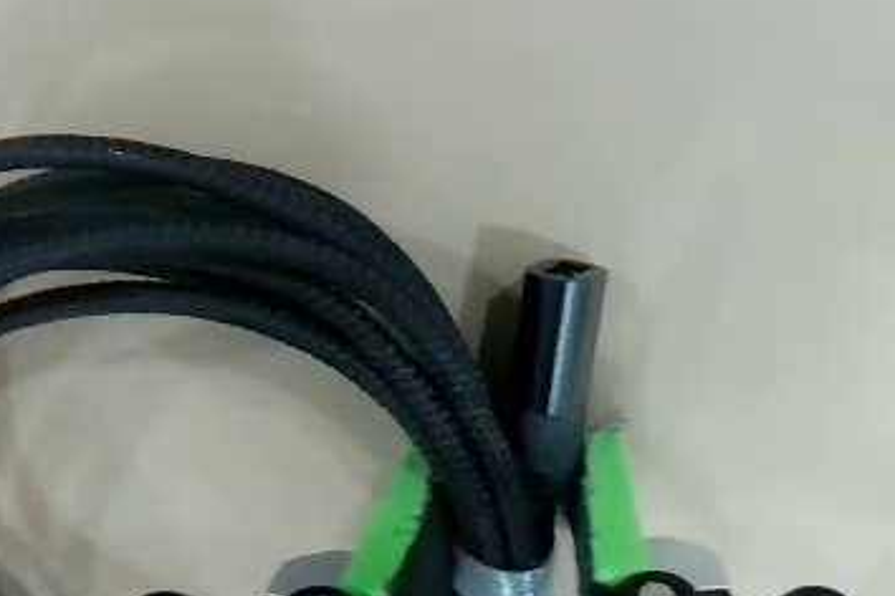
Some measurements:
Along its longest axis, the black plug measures 3 cm.
